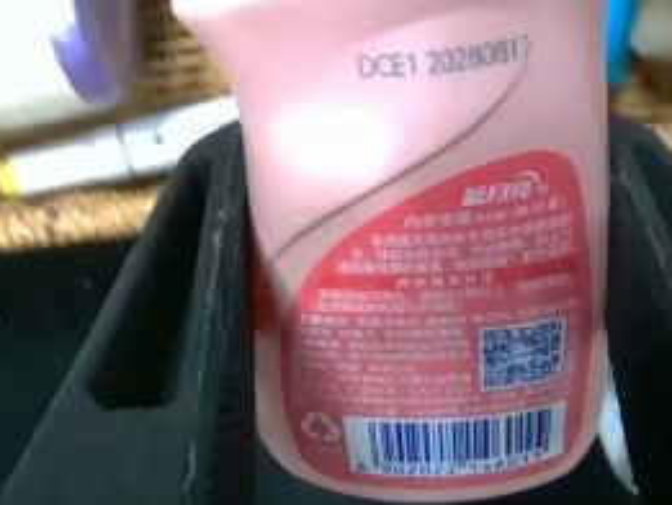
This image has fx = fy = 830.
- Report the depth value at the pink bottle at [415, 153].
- 8.8 centimetres
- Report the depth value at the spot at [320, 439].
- 10.6 centimetres
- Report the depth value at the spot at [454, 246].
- 9.2 centimetres
